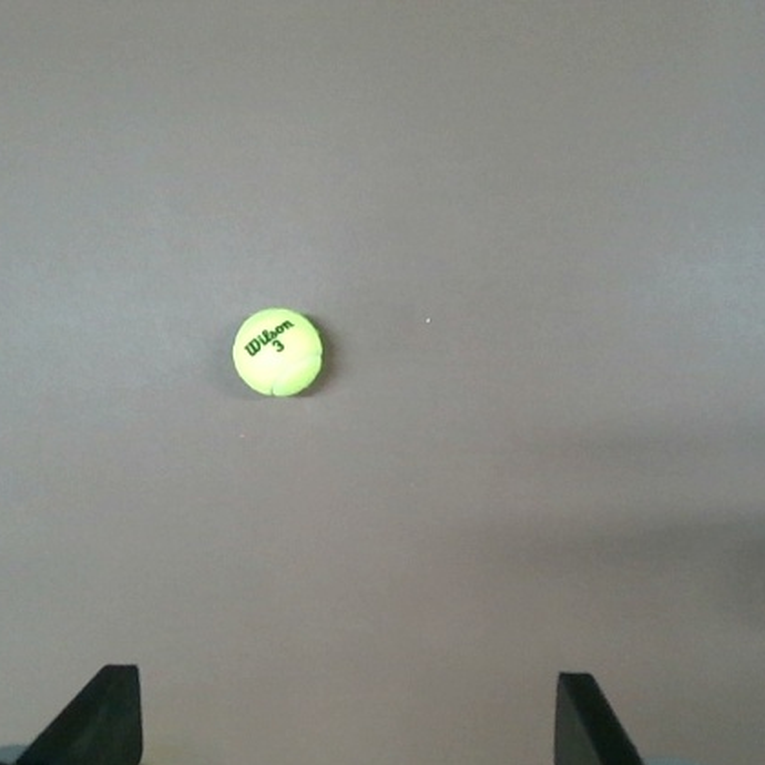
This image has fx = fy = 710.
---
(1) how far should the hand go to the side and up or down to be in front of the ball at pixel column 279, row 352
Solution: 7.5 centimetres left, 9.9 centimetres up
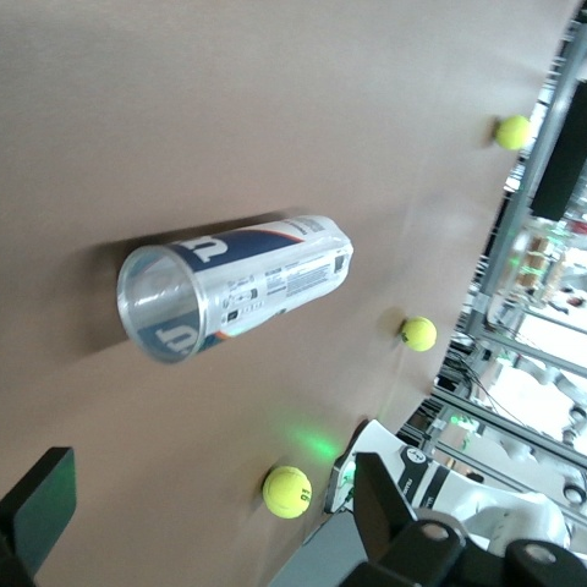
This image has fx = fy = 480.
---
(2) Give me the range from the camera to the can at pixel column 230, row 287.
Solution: 29.6 centimetres
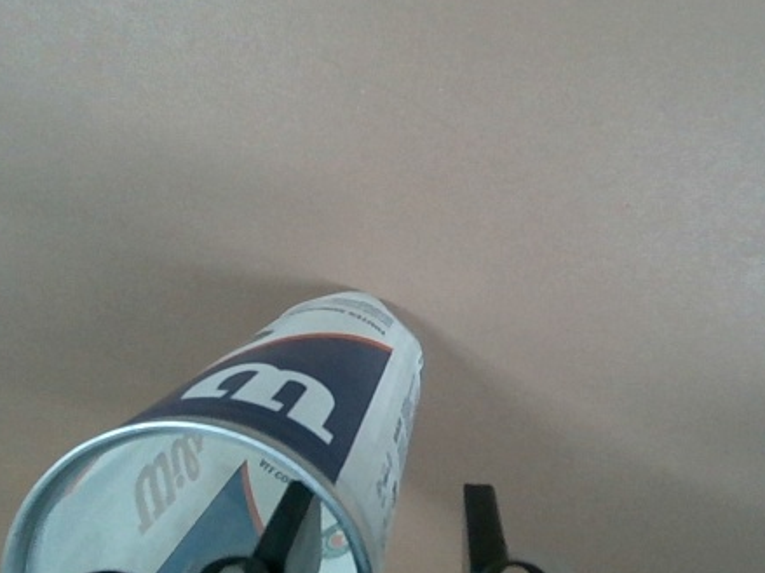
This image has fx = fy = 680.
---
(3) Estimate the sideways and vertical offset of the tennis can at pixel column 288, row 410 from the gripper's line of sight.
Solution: 2.2 centimetres left, 3.7 centimetres up
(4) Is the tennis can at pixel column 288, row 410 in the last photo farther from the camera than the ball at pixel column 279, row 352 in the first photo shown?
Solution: No
